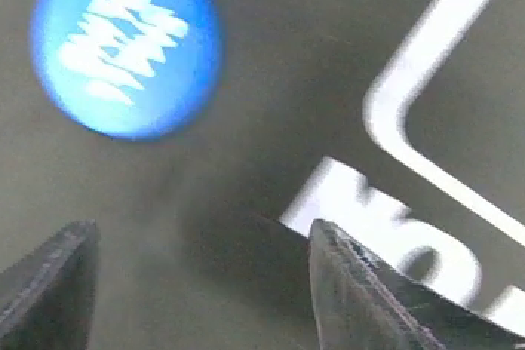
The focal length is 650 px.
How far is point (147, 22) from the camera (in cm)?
16.3
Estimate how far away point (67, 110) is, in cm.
17.1
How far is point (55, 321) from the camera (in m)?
0.110
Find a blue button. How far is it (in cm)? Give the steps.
Position in the image: (123, 28)
Edges: (31, 43), (221, 43)
Apparent size = 221 − 31 = 190 px
Physical size ≈ 5.1 cm
Distance from the camera = focal length × physical size ÷ apparent size = 650 × 5.1 ÷ 190 = 17.4 cm
